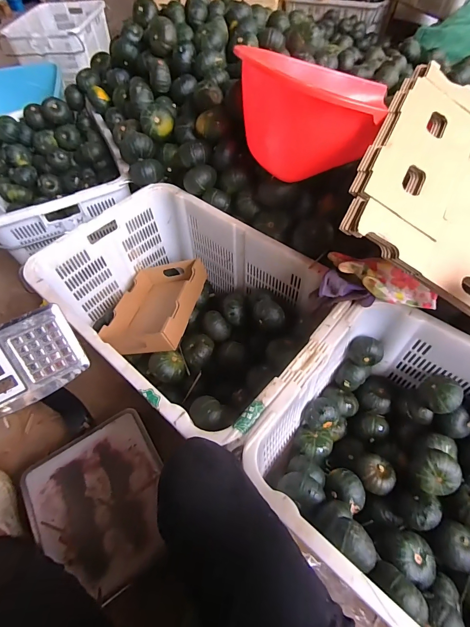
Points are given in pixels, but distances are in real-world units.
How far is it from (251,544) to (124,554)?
391 mm

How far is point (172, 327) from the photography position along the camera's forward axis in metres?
0.785

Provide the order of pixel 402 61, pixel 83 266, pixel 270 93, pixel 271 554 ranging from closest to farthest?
pixel 271 554 → pixel 270 93 → pixel 83 266 → pixel 402 61

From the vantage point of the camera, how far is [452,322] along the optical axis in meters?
0.638

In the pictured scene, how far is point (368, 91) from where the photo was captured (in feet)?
2.884

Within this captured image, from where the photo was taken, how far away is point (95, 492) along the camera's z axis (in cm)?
71.4

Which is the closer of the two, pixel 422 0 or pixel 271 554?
pixel 271 554

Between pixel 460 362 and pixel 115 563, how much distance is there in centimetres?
79.8

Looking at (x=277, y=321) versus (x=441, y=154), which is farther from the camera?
(x=277, y=321)

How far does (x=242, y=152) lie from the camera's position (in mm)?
848

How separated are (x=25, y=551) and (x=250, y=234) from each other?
745 millimetres

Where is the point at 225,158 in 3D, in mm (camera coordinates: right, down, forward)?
(-24, -413, 865)

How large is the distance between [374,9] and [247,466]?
236.0 cm

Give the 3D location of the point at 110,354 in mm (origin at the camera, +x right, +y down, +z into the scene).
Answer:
(-237, 79, 621)

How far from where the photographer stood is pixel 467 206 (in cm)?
54.6

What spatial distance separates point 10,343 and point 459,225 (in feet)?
2.698

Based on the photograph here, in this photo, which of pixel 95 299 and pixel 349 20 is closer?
pixel 95 299

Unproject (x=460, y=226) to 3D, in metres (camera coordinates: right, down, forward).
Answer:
(0.371, -0.143, 0.533)

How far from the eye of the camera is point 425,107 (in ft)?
1.862

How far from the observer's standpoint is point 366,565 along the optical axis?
0.508 metres

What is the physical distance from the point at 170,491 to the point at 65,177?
1159mm

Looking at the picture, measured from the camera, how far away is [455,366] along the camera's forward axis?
0.670 metres

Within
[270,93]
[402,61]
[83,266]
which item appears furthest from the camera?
[402,61]
